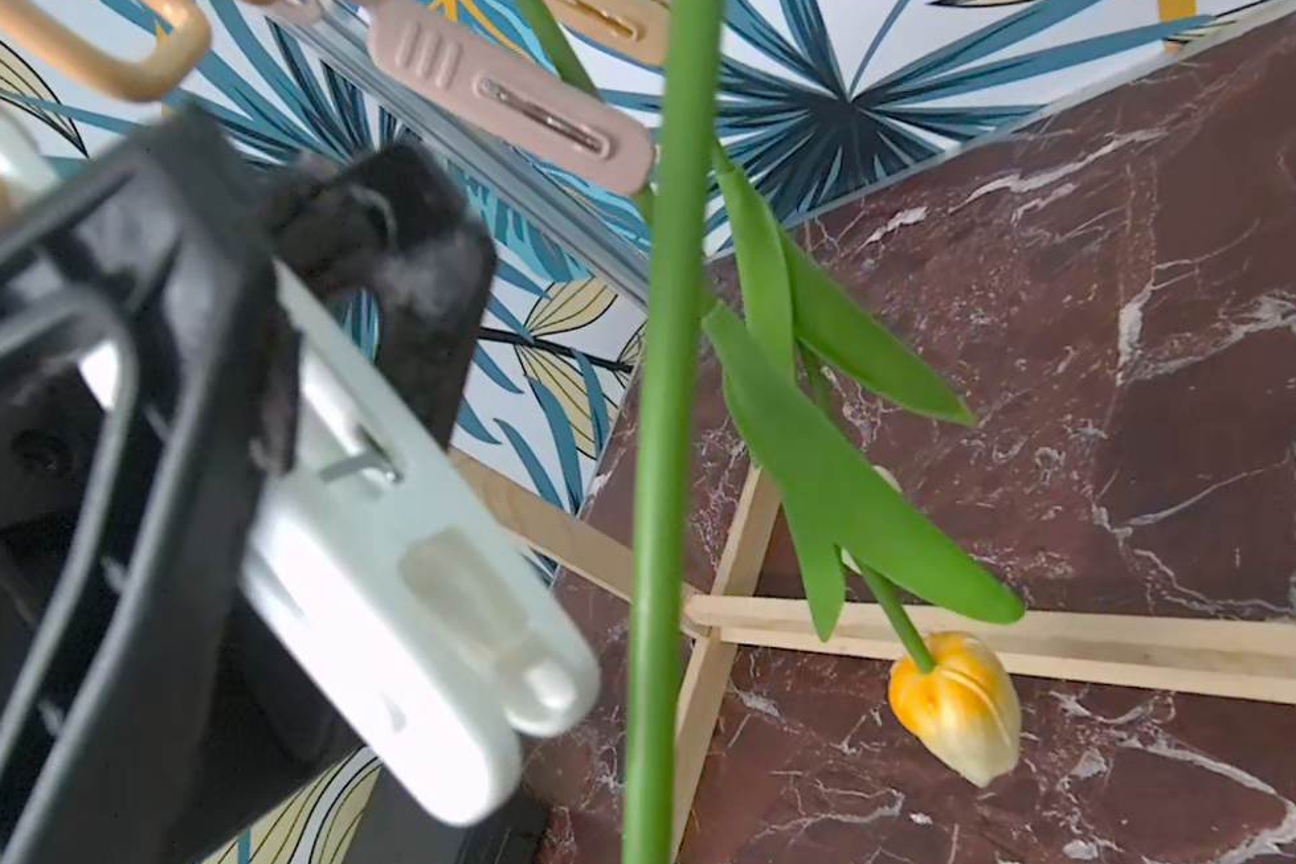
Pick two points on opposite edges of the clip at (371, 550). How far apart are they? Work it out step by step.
Real size ≈ 2.2 cm
Opposite edges: (273, 630), (462, 477)
Size in pixels = √((462 - 273)² + (630 - 477)²) = 243 px
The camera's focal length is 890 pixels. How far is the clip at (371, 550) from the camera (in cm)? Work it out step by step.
Depth = focal length · real size / size in pixels = 890 · 2.2 / 243 = 8.1 cm
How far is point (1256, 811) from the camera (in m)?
0.31
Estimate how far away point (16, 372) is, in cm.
8.2
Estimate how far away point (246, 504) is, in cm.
7.8
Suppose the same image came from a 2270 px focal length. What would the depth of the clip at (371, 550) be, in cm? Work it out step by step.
Depth = focal length · real size / size in pixels = 2270 · 2.2 / 243 = 20.6 cm
